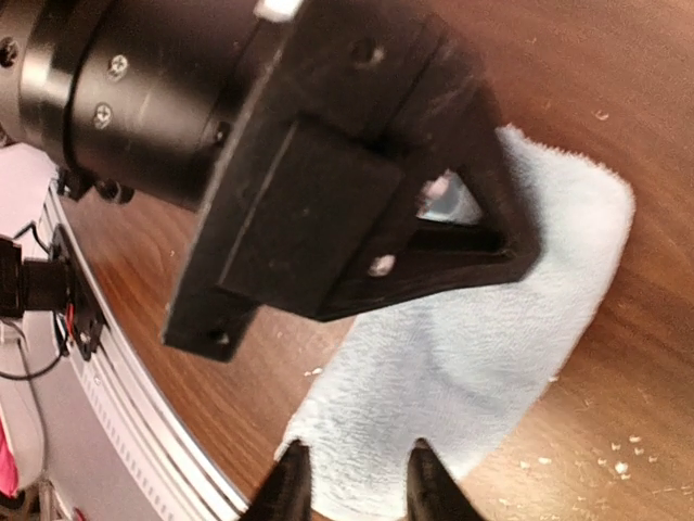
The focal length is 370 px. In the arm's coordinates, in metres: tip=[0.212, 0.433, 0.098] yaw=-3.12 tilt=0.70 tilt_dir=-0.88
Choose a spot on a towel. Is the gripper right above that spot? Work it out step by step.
Towel: at (449, 368)
Where the gripper would land: (405, 418)
Offset right in the image ≈ 0.014 m
Offset up in the image ≈ 0.018 m
Image right, in the arm's axes = (cos(yaw), sin(yaw)) = (cos(-3.12), sin(-3.12)) = (-1.000, -0.022)
Image up, in the arm's axes = (-sin(yaw), cos(yaw)) = (0.022, -1.000)
Move = offset right · image right + offset up · image up = 0.014 · (-1.000, -0.022) + 0.018 · (0.022, -1.000) = (-0.014, -0.018) m
Goal = tip + move = (0.212, 0.433) + (-0.014, -0.018) = (0.198, 0.415) m
Distance to move = √((-0.014)² + (-0.018)²) = 0.023 m
Lined up (within 0.02 m)? 0.023 ≥ 0.02, so no
